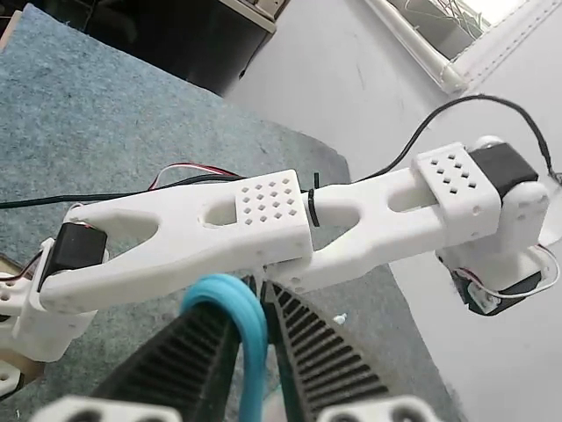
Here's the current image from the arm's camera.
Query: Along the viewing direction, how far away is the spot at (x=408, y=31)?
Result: 22.6 cm
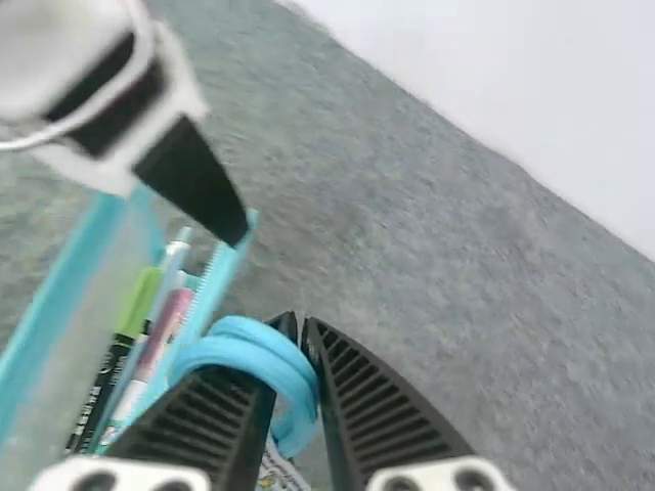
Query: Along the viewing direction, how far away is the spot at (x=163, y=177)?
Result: 14.3 cm
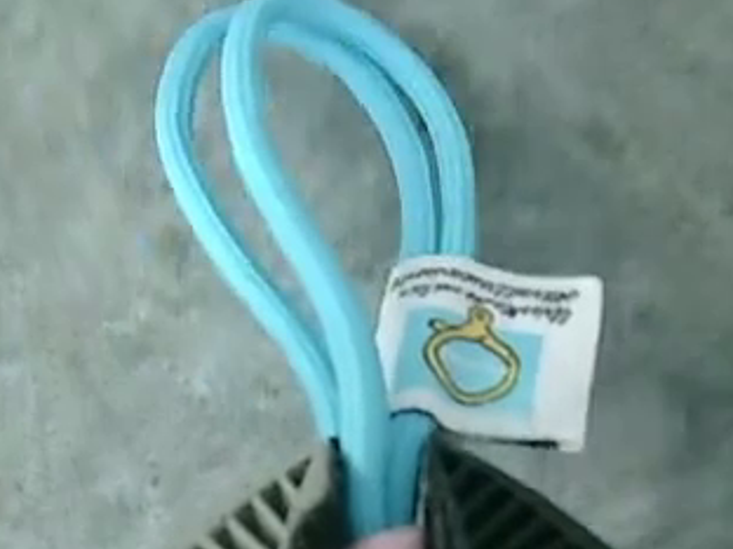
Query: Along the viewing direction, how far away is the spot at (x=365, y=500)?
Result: 12.8 cm
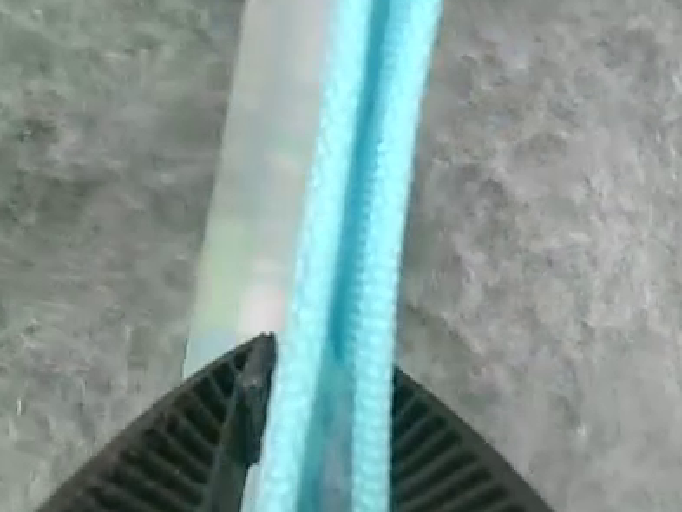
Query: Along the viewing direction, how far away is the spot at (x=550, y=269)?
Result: 22.8 cm
